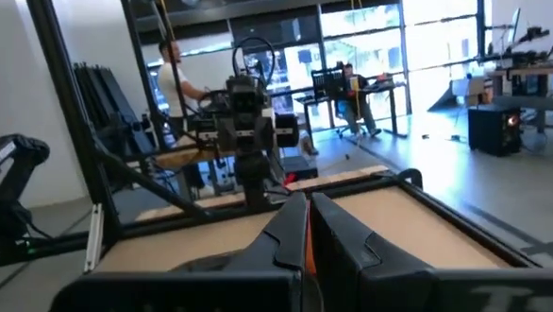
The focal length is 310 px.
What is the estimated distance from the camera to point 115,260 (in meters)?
0.679

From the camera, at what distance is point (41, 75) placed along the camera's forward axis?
3538 mm

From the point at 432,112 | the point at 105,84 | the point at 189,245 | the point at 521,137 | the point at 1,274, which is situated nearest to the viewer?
the point at 189,245

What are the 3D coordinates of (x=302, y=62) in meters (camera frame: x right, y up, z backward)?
(0.401, 1.430, -4.747)

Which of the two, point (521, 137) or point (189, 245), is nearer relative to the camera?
point (189, 245)

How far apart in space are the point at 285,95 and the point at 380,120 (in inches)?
61.52

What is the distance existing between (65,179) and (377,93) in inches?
167.16

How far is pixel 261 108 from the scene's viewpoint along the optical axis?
587 mm

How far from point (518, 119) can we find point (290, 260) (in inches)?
152.49

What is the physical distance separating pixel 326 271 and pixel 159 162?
6.080 ft

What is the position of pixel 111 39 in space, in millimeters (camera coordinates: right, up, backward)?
(-2127, 1506, -4020)

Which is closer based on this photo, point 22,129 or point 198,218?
point 198,218

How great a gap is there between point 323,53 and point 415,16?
1.548m

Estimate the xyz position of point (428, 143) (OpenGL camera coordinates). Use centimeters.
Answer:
(193.7, 16.2, -385.8)

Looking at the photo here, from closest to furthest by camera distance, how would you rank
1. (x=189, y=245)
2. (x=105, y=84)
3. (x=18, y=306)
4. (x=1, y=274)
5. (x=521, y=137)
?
(x=189, y=245) < (x=18, y=306) < (x=1, y=274) < (x=521, y=137) < (x=105, y=84)

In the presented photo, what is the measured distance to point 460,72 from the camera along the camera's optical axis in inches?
194.14

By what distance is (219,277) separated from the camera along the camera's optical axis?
3.5 centimetres

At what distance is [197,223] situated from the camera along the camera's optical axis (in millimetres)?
775

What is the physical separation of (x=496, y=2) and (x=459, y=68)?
111.3 cm

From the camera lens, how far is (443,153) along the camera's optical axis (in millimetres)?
3444

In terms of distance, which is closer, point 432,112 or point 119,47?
point 119,47

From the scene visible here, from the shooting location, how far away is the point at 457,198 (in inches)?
95.99

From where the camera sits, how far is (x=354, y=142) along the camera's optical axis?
4.447 m
